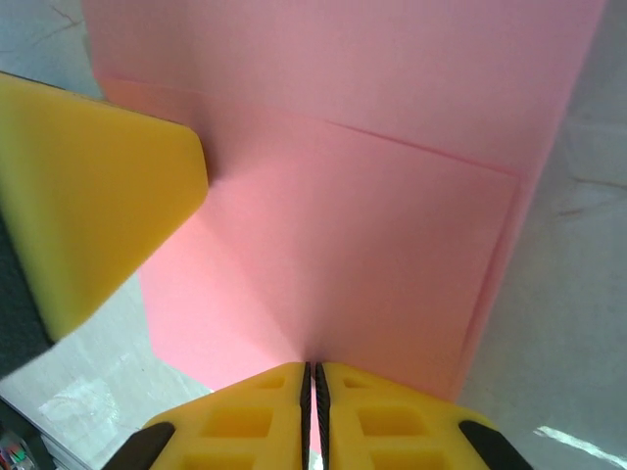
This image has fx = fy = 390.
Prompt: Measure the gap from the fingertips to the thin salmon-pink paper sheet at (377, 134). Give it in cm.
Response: 6.1 cm

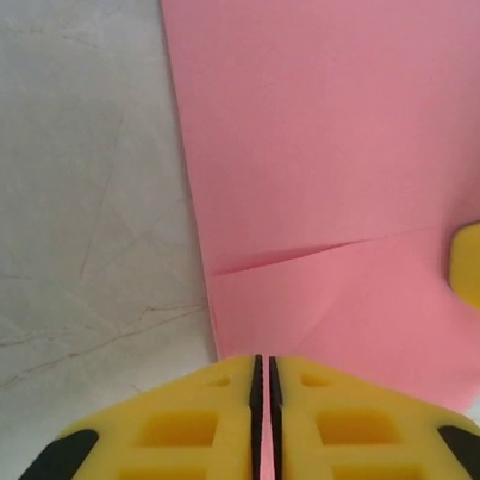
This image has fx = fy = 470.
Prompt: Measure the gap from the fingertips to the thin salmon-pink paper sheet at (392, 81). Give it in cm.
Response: 8.0 cm

